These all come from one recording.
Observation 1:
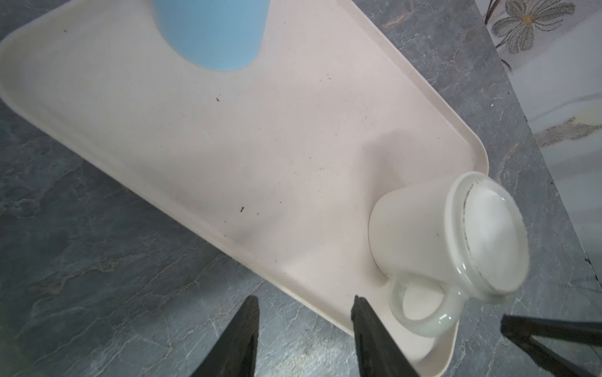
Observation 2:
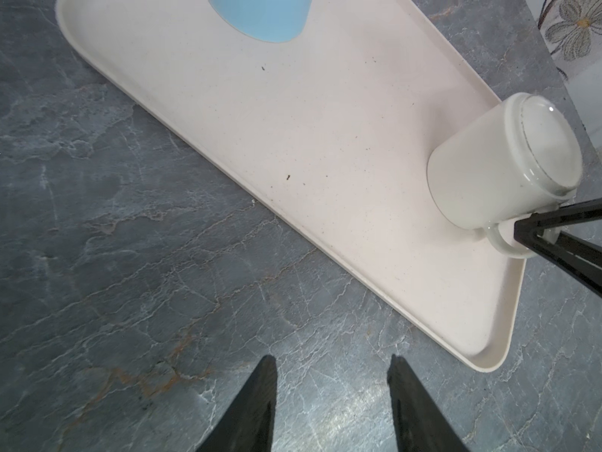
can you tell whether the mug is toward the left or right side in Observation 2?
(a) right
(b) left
a
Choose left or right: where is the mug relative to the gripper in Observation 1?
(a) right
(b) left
a
